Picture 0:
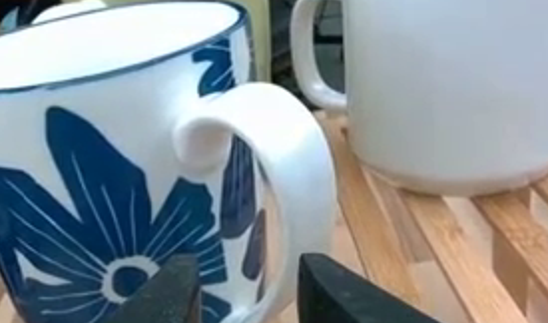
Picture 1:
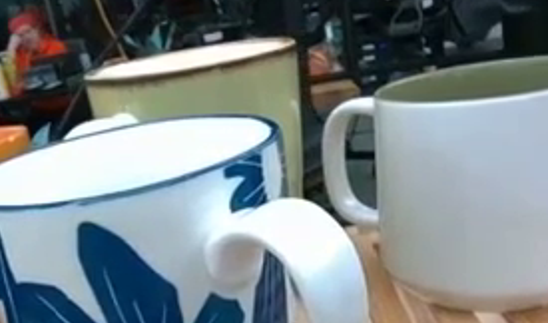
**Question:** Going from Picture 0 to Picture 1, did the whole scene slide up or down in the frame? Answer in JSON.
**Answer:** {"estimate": "down"}

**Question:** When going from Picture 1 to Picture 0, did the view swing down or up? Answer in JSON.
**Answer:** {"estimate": "down"}

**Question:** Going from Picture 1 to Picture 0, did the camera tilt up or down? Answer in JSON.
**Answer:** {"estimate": "down"}

